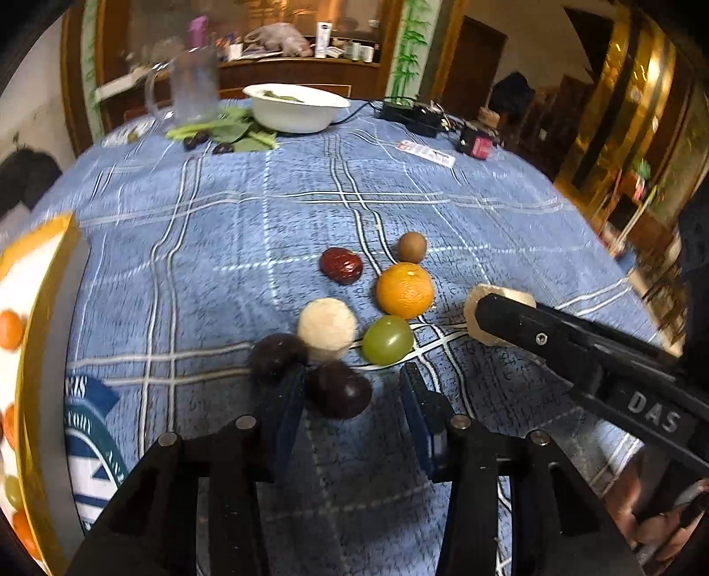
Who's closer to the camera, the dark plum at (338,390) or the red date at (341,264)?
the dark plum

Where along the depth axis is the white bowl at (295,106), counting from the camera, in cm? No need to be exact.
approx. 26 centimeters

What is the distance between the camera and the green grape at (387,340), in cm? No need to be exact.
approx. 13 centimeters

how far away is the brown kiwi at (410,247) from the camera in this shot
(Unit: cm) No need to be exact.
approx. 18 centimeters

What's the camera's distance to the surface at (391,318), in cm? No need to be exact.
approx. 14 centimeters

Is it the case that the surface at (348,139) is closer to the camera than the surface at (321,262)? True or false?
false

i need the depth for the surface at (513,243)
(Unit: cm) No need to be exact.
approx. 23 centimeters

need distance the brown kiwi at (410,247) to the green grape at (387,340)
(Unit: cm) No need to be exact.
approx. 8 centimeters

